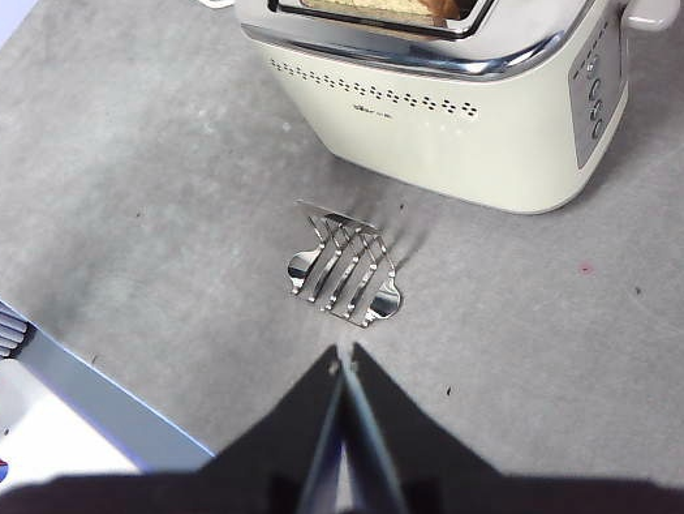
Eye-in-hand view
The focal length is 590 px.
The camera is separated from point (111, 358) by 22.9 inches.
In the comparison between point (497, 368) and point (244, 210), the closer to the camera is point (497, 368).
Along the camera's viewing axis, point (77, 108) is 31.1 inches out.
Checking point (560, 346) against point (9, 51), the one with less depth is point (560, 346).
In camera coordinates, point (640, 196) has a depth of 17.3 inches.
